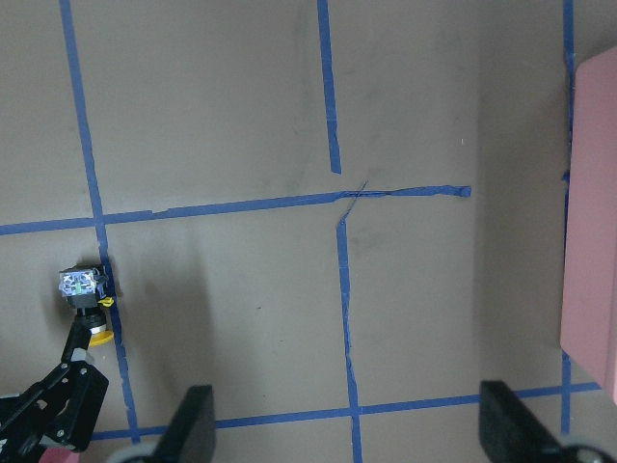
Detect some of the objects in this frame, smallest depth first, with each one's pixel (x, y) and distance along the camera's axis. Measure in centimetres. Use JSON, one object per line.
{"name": "pink box", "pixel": [589, 314], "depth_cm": 42.3}
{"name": "blue tape", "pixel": [327, 48], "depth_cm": 42.7}
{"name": "blue tape", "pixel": [570, 22], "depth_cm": 42.8}
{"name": "blue tape", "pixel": [76, 223], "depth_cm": 45.0}
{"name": "blue tape", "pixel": [445, 190], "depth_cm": 45.2}
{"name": "blue tape", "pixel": [566, 394], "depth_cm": 49.2}

